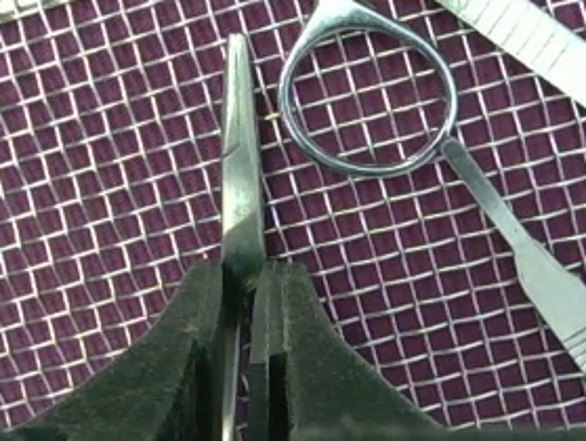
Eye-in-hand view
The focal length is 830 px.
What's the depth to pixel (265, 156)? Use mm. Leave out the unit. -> 150
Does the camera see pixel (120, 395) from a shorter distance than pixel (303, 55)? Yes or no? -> yes
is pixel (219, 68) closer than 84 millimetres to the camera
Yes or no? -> no
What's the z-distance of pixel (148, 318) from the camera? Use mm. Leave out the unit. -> 159
